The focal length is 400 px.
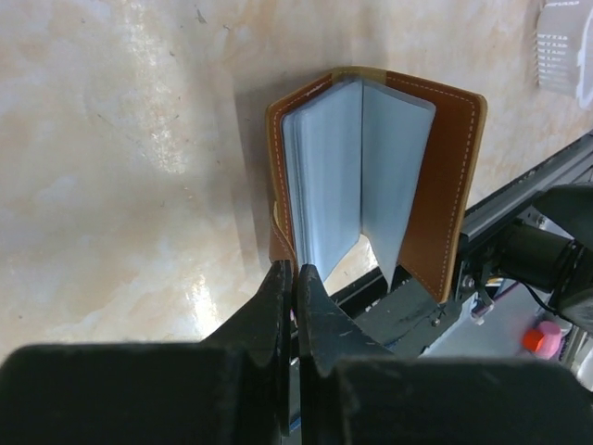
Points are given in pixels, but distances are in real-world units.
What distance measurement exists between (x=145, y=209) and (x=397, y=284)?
0.773ft

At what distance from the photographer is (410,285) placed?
353mm

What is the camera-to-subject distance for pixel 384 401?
0.03 m

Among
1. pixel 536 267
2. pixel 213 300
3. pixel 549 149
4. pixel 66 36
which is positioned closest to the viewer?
pixel 66 36

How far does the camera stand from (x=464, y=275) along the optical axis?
406mm

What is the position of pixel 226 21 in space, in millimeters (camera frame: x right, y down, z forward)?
(-28, -80, 159)

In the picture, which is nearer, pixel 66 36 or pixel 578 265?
pixel 66 36

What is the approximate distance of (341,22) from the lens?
0.20 meters

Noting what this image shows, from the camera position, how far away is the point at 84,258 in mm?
156

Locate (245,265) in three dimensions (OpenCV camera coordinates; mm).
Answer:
(-28, 23, 214)

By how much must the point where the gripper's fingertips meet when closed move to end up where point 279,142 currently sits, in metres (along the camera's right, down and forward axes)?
(-0.006, -0.053, 0.019)

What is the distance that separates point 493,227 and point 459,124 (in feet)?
0.99

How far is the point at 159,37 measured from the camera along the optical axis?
0.14 meters

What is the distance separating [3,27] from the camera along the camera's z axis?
115 mm

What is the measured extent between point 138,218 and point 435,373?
0.504 feet

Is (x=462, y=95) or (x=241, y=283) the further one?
(x=241, y=283)

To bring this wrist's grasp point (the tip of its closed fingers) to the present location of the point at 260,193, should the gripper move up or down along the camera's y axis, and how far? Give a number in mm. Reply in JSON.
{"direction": "up", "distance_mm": 34}

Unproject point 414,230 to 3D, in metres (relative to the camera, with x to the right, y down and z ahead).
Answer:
(0.059, 0.004, 0.201)

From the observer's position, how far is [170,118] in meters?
0.16

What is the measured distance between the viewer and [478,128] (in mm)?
154

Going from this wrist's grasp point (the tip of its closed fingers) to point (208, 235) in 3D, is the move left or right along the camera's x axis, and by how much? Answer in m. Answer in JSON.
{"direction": "left", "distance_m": 0.041}

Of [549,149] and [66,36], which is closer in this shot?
[66,36]

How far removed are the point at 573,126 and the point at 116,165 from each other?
1.784 feet

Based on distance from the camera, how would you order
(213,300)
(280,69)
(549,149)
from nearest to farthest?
(280,69), (213,300), (549,149)

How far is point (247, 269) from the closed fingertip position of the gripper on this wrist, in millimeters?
73

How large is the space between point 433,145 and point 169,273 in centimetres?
13.1

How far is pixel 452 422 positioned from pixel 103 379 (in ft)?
0.09
